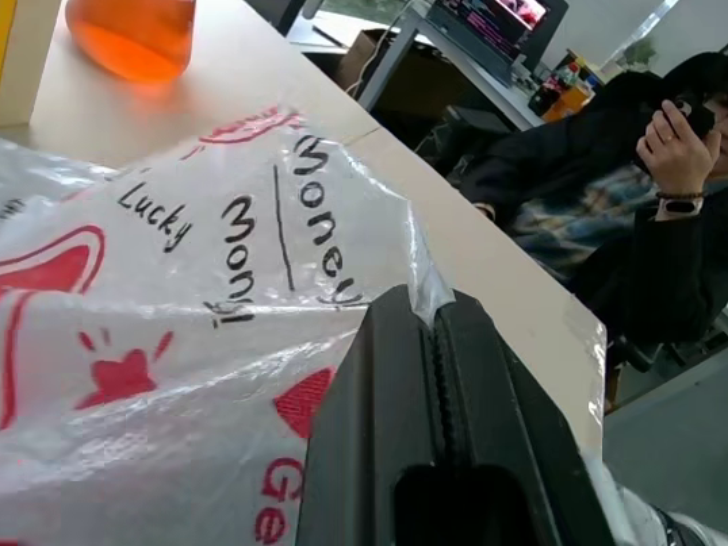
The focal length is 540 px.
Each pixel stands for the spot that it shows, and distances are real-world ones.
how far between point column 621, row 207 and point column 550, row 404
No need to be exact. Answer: Roughly 1143 mm.
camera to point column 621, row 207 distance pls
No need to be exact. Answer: Roughly 1084 mm.
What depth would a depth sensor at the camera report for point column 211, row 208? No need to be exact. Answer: Roughly 140 mm.
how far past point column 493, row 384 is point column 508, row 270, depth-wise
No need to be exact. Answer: Roughly 479 mm.
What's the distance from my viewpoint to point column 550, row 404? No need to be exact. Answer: Roughly 69 mm.
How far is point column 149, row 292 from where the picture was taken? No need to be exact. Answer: Roughly 131 mm.
